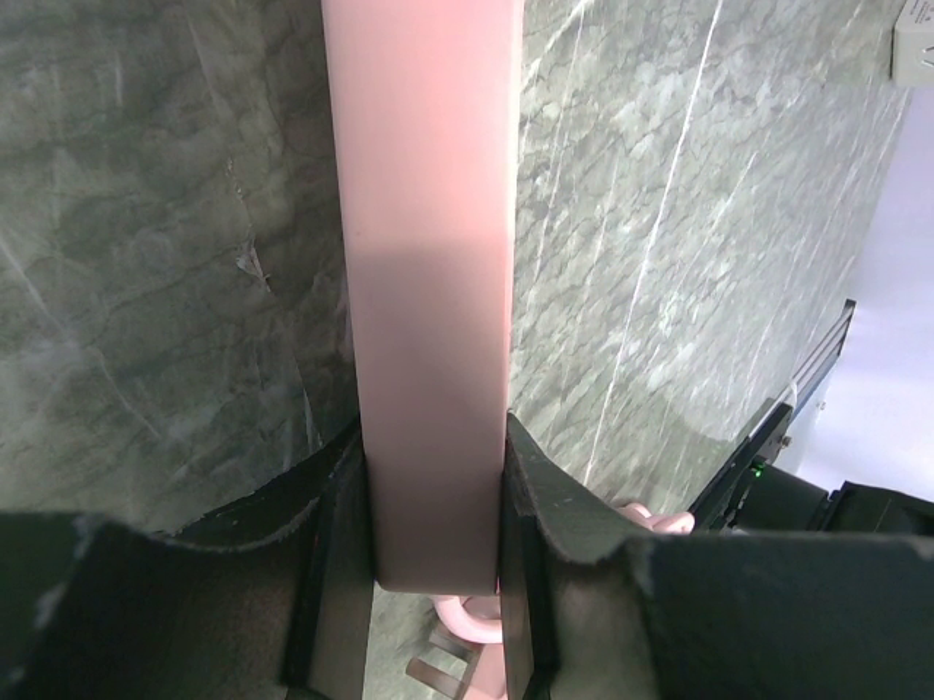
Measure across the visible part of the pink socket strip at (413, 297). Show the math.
True size ≈ 2.6 cm
Endpoints: (350, 297), (510, 297)
Apparent size = 510 − 350 = 160 px
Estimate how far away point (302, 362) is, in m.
0.130
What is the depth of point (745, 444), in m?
0.492
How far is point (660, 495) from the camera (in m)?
0.364
